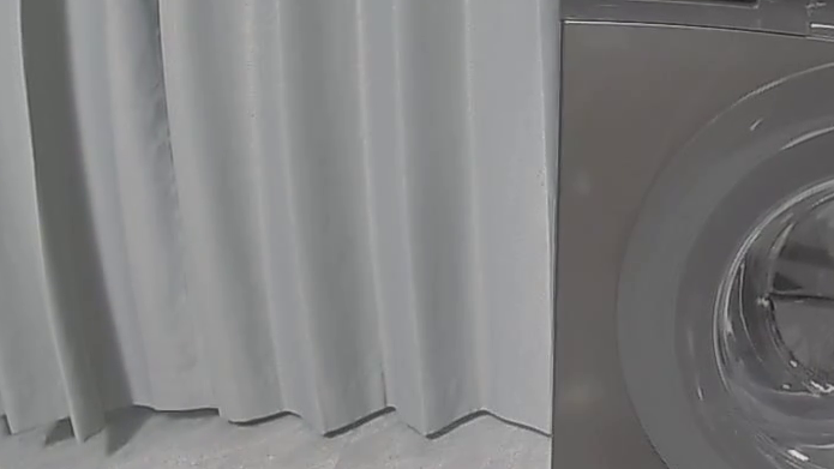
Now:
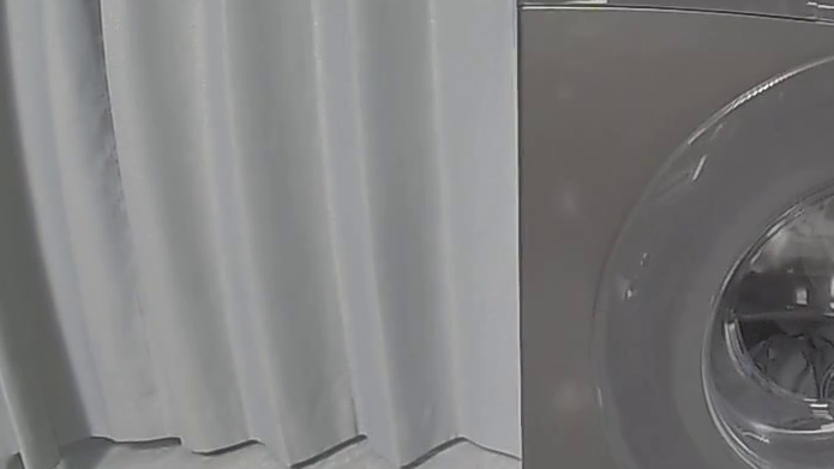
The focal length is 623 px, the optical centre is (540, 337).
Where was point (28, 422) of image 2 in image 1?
[78, 389]
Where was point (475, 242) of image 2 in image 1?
[503, 228]
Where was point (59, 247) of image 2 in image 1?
[111, 226]
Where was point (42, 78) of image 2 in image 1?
[101, 68]
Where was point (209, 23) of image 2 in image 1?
[262, 22]
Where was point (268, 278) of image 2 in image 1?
[310, 258]
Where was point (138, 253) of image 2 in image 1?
[187, 233]
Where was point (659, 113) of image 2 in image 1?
[675, 111]
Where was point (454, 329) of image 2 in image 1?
[480, 308]
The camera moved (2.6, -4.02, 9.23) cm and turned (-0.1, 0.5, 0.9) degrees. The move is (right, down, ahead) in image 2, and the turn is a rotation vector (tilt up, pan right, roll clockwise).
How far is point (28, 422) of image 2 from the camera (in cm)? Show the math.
In image 1: (78, 389)
Lens distortion: too large to triangulate
Depth ≈ 87.9 cm
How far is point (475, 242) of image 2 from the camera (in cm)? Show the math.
In image 1: (503, 228)
Lens distortion: small
Without the rotation = (503, 228) rotated by (0.1, -0.5, -0.9) degrees = (496, 227)
Parallax in x = 496 - 475 = 21 px
Pixels from centre = 496 - 540 = -44 px
Depth = (focal length × move right - pixels from centre × move ahead) / parallax = (623 × 2.6 - (-44) × 9.23) / 21 = (1619.8 - (-406.12)) / 21 = 2025.92 / 21 = 96.5 cm
